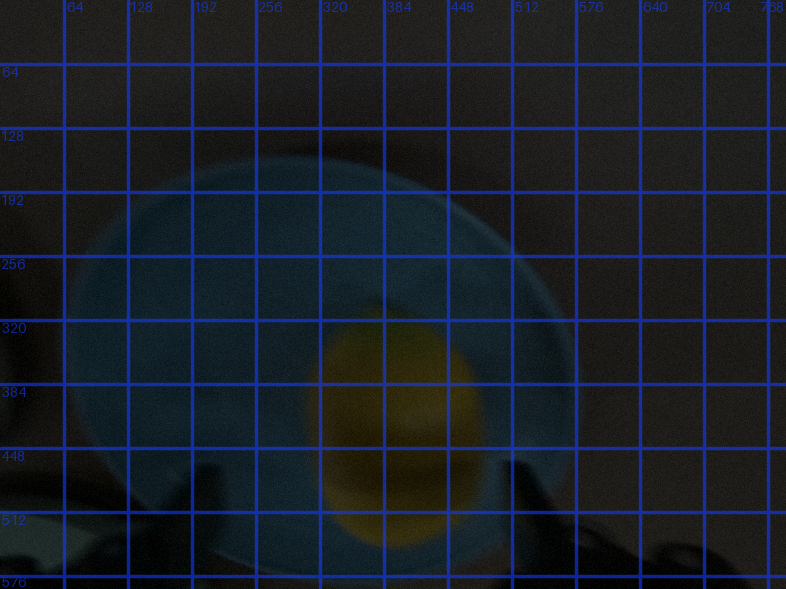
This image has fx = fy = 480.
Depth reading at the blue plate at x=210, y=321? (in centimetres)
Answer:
20.0 cm.
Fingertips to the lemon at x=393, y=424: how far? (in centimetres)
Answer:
3.9 cm.
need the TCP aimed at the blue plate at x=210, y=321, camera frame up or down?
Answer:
Up.
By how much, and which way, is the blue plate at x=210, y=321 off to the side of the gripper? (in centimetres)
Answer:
Left by 6.7 cm.
